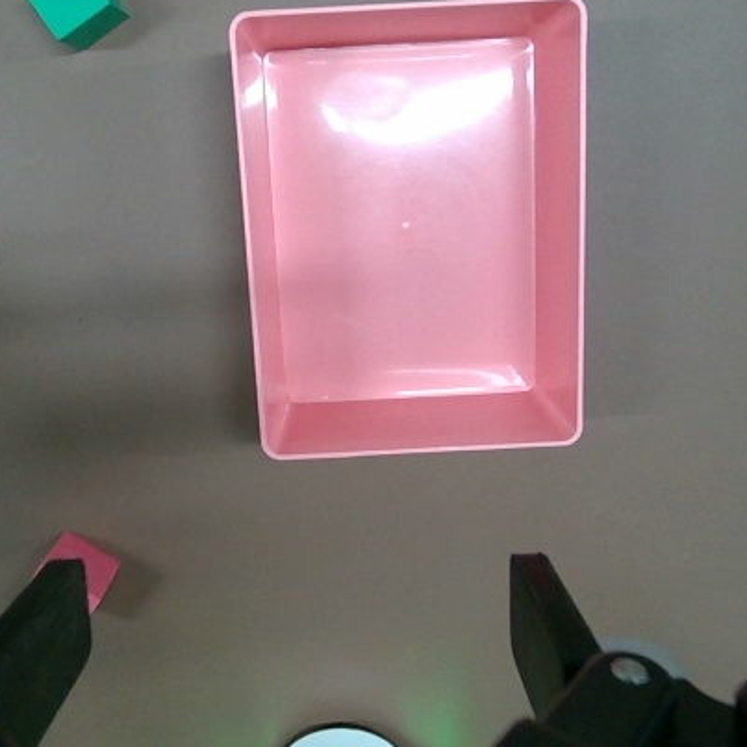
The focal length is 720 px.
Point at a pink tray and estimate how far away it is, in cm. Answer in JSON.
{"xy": [414, 134], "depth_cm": 59.4}
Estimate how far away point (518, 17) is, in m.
0.524
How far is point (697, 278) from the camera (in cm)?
61.5
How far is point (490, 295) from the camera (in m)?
0.620
